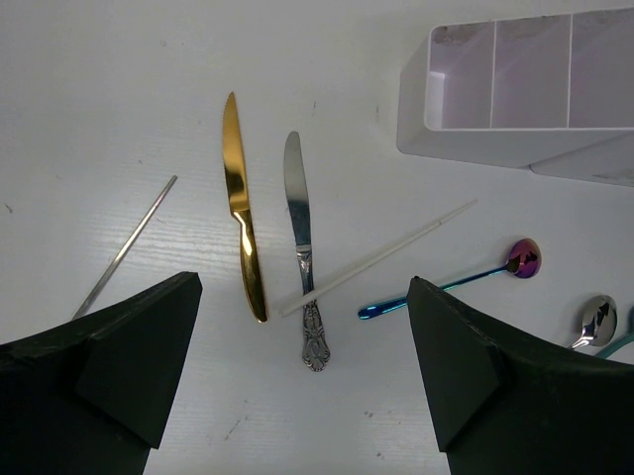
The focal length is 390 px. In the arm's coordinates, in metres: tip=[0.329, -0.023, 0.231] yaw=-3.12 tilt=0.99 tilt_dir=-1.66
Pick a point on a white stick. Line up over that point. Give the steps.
White stick: pixel (372, 257)
Spot straight below the gripper: (273, 282)
Gap right in the image ~ 0.097 m
Gap up in the image ~ 0.025 m
Image right, in the arm's axes = (cos(yaw), sin(yaw)) = (cos(-3.12), sin(-3.12)) = (-1.000, -0.022)
Image up, in the arm's axes = (-sin(yaw), cos(yaw)) = (0.022, -1.000)
Move = gap right * image right + gap up * image up = 0.097 * (-1.000, -0.022) + 0.025 * (0.022, -1.000) = (-0.096, -0.027) m
New position = tip + move = (0.329, -0.023) + (-0.096, -0.027) = (0.233, -0.050) m
Distance to move = sqrt((-0.096)**2 + (-0.027)**2) = 0.100 m
Already lined up (within 0.02 m)? 0.100 >= 0.02, so no
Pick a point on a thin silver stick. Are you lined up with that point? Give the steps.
Thin silver stick: pixel (135, 235)
Spot straight below the gripper: (273, 282)
Gap right in the image ~ -0.124 m
Gap up in the image ~ 0.042 m
Image right, in the arm's axes = (cos(yaw), sin(yaw)) = (cos(-3.12), sin(-3.12)) = (-1.000, -0.022)
Image up, in the arm's axes = (-sin(yaw), cos(yaw)) = (0.022, -1.000)
Move = gap right * image right + gap up * image up = -0.124 * (-1.000, -0.022) + 0.042 * (0.022, -1.000) = (0.125, -0.039) m
New position = tip + move = (0.329, -0.023) + (0.125, -0.039) = (0.454, -0.062) m
Distance to move = sqrt(0.125**2 + (-0.039)**2) = 0.131 m
Lined up (within 0.02 m)? 0.131 >= 0.02, so no
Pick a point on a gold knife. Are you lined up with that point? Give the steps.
Gold knife: pixel (232, 139)
Spot straight below the gripper: (273, 282)
Gap right in the image ~ -0.041 m
Gap up in the image ~ 0.134 m
Image right, in the arm's axes = (cos(yaw), sin(yaw)) = (cos(-3.12), sin(-3.12)) = (-1.000, -0.022)
Image up, in the arm's axes = (-sin(yaw), cos(yaw)) = (0.022, -1.000)
Move = gap right * image right + gap up * image up = -0.041 * (-1.000, -0.022) + 0.134 * (0.022, -1.000) = (0.044, -0.133) m
New position = tip + move = (0.329, -0.023) + (0.044, -0.133) = (0.373, -0.156) m
Distance to move = sqrt(0.044**2 + (-0.133)**2) = 0.140 m
Lined up (within 0.02 m)? 0.140 >= 0.02, so no
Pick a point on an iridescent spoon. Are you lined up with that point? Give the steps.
Iridescent spoon: pixel (522, 264)
Spot straight below the gripper: (273, 282)
Gap right in the image ~ 0.251 m
Gap up in the image ~ 0.020 m
Image right, in the arm's axes = (cos(yaw), sin(yaw)) = (cos(-3.12), sin(-3.12)) = (-1.000, -0.022)
Image up, in the arm's axes = (-sin(yaw), cos(yaw)) = (0.022, -1.000)
Move = gap right * image right + gap up * image up = 0.251 * (-1.000, -0.022) + 0.020 * (0.022, -1.000) = (-0.251, -0.026) m
New position = tip + move = (0.329, -0.023) + (-0.251, -0.026) = (0.078, -0.049) m
Distance to move = sqrt((-0.251)**2 + (-0.026)**2) = 0.252 m
Lined up (within 0.02 m)? 0.252 >= 0.02, so no
